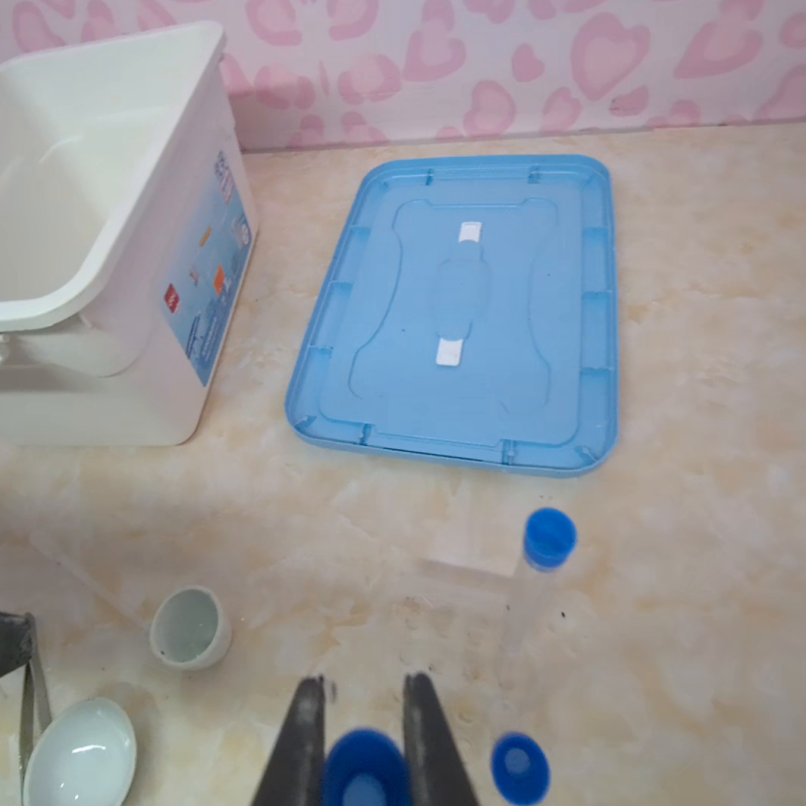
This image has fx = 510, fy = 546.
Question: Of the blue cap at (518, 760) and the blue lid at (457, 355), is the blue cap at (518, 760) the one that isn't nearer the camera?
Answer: no

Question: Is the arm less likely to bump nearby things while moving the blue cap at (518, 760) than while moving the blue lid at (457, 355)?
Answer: yes

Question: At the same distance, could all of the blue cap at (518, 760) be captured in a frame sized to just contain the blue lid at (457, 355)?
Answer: yes

